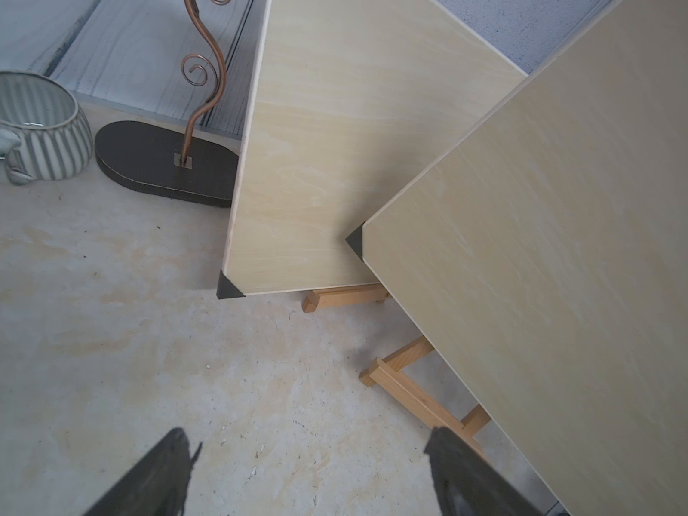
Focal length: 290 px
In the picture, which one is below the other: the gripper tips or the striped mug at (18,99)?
In the picture, the gripper tips are below the striped mug at (18,99).

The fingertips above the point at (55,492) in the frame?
Yes.

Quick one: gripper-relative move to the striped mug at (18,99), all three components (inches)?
About 12.1 inches left, 4.1 inches up and 11.7 inches forward.

